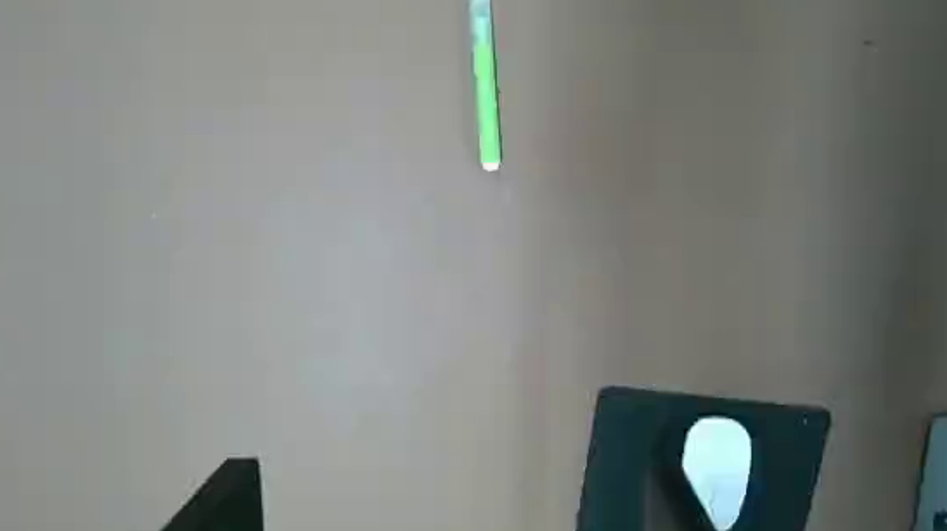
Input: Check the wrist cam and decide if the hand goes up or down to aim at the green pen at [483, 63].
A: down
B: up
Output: B
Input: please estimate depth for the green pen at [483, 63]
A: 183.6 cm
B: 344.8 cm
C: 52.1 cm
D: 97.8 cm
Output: C
